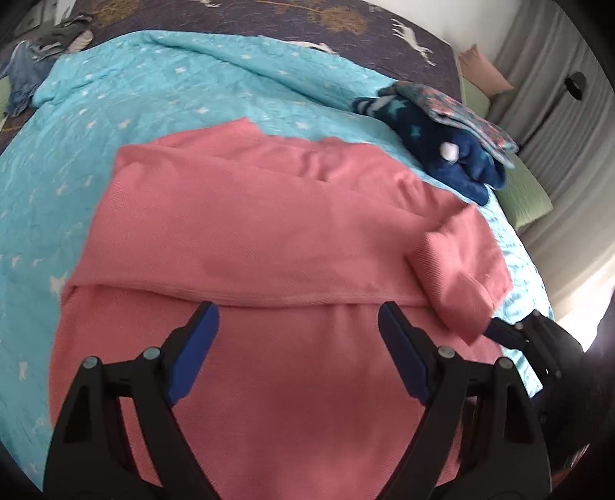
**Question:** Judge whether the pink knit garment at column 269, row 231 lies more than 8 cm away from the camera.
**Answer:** Yes.

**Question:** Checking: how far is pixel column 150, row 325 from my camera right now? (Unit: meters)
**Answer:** 0.104 m.

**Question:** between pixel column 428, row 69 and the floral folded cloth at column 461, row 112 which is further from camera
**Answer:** Pixel column 428, row 69.

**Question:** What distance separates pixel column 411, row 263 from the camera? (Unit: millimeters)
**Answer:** 174 mm.

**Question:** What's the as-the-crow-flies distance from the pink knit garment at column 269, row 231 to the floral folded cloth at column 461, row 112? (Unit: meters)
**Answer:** 0.355 m.

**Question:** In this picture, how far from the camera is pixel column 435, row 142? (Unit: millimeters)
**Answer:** 279 mm.

